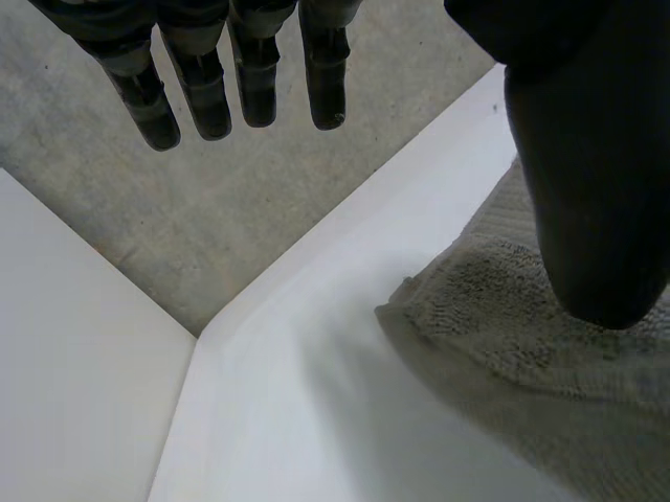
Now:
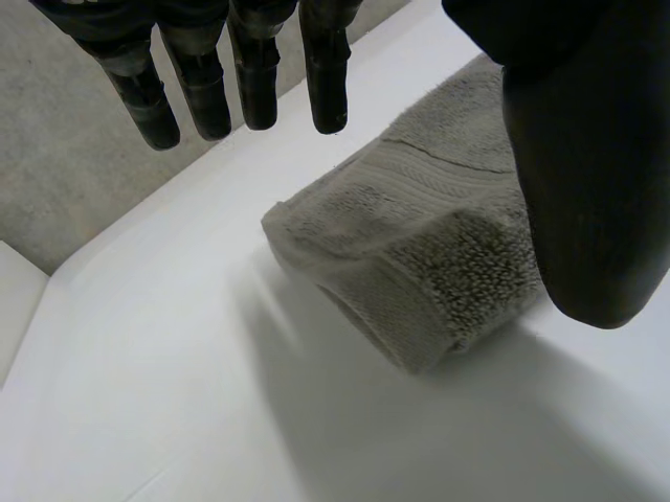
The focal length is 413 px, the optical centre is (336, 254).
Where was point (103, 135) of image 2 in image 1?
[248, 179]
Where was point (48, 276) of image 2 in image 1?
[195, 338]
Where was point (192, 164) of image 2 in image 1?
[342, 202]
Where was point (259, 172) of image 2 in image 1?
[453, 195]
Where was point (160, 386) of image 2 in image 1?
out of view
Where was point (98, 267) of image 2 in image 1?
[251, 329]
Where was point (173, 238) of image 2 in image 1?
[346, 292]
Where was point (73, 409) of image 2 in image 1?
out of view
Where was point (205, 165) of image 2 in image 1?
[362, 200]
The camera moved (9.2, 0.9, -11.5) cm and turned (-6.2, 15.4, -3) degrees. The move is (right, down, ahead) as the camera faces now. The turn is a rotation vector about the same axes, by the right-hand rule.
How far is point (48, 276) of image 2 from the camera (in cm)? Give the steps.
Same point in image 1: (195, 338)
Lens distortion: small
Corrected for the turn = (195, 338) rotated by (6.2, -15.4, 3) degrees = (55, 289)
Disparity in y = 289 − 276 = 13 px
Pixels from centre = 289 − 254 = 35 px
Depth = (focal length × move down − pixels from centre × move ahead) ÷ disparity = (413 × 0.9 − 35 × (-11.5)) ÷ 13 = (371.7 − (-402.5)) ÷ 13 = 774.2 ÷ 13 = 59.6 cm
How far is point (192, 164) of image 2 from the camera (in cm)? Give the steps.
Same point in image 1: (342, 202)
Lens distortion: small
Corrected for the turn = (342, 202) rotated by (6.2, -15.4, 3) degrees = (232, 150)
Disparity in x = 232 − 192 = 40 px
Pixels from centre = 232 − 336 = -104 px
Depth = (focal length × move right − pixels from centre × move ahead) ÷ disparity = (413 × 9.2 − (-104) × (-11.5)) ÷ 40 = (3799.6 − 1196) ÷ 40 = 2603.6 ÷ 40 = 65.1 cm
